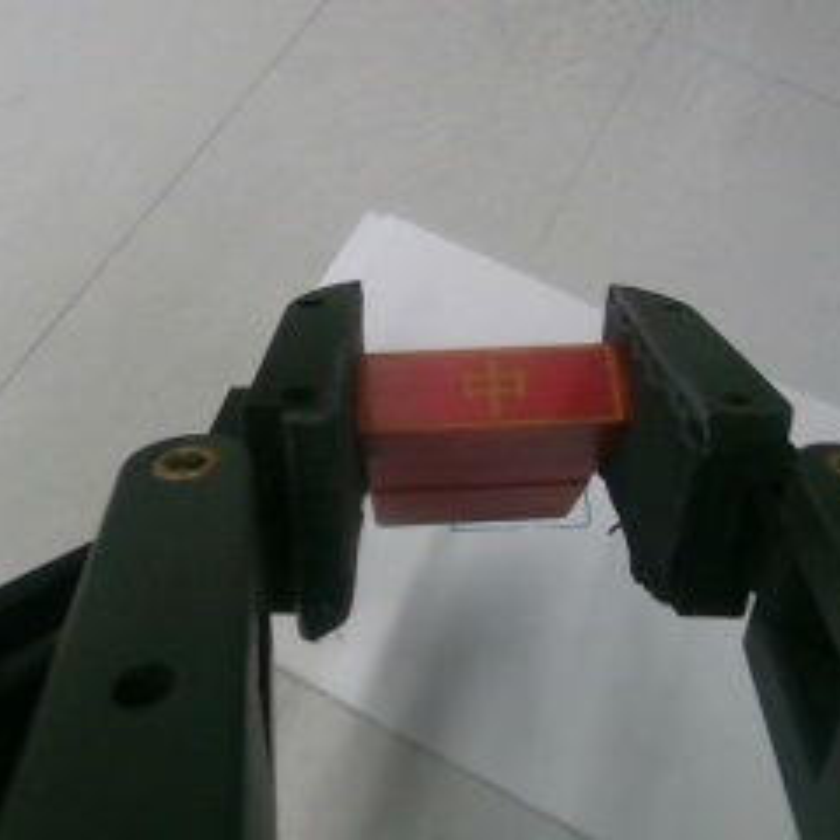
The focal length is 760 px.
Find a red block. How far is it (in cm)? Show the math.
Location: (488, 425)
Opposite edges: (366, 440), (624, 426)
Span in the image = √((624 - 366)² + (440 - 426)²) = 258 px
True span ≈ 3.2 cm
Distance from the camera = focal length × true span / span in the image = 760 × 3.2 / 258 = 9.4 cm
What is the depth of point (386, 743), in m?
0.144
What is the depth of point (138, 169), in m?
0.198
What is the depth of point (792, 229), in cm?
19.8
